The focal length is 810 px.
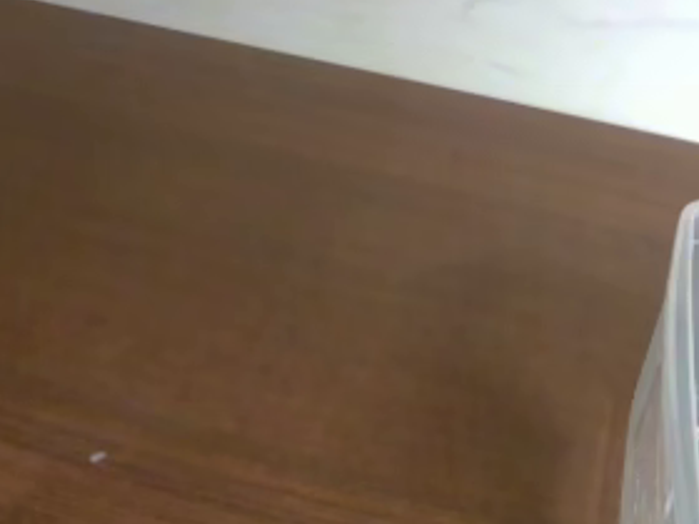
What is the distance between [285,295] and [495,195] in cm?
16.7

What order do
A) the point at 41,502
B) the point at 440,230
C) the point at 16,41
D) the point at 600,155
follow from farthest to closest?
the point at 16,41
the point at 600,155
the point at 440,230
the point at 41,502

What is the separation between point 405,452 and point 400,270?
0.124 m

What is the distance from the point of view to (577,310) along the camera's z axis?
40.7 centimetres

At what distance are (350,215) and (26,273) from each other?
0.562 ft

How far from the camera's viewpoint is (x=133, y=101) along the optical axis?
0.554 m

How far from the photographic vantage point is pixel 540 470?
0.318 meters

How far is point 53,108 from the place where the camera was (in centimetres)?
53.3

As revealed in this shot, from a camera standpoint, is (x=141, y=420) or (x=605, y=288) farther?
(x=605, y=288)

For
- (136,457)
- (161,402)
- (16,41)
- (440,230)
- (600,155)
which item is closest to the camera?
(136,457)

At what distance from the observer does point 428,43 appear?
613mm

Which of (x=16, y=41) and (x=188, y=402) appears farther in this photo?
(x=16, y=41)

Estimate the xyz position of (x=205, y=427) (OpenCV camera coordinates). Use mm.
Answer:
(-56, 66, 322)

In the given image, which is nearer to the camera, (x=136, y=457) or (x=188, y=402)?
(x=136, y=457)

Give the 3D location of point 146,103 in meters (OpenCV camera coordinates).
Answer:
(-0.134, -0.105, 0.553)

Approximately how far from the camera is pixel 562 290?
421mm

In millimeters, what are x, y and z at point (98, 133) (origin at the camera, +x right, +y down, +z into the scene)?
(-153, -78, 510)

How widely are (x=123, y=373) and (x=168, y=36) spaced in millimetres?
384

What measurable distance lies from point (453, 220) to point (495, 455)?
17.6cm

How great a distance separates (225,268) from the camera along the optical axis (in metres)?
0.410

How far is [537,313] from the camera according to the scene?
402 millimetres

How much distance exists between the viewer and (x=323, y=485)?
0.997 feet

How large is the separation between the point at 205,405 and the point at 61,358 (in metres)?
0.068
